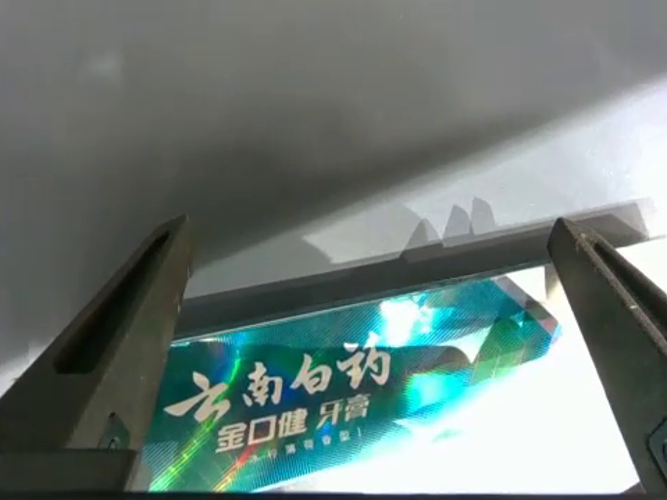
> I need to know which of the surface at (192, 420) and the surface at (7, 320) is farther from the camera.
the surface at (7, 320)
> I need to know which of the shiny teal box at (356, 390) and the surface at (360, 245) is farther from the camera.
the surface at (360, 245)
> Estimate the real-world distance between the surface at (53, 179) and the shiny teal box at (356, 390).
13.3 cm
